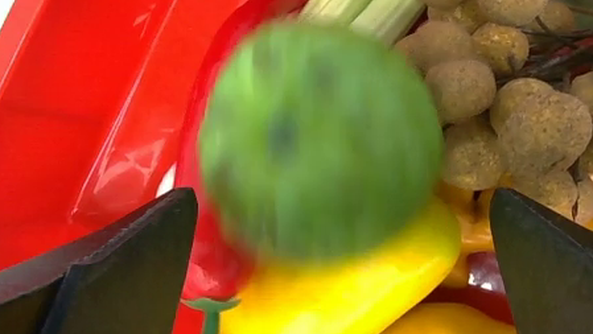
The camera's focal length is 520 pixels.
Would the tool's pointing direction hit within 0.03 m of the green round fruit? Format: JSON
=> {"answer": true}
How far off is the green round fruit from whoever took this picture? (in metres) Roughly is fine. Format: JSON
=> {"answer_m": 0.15}
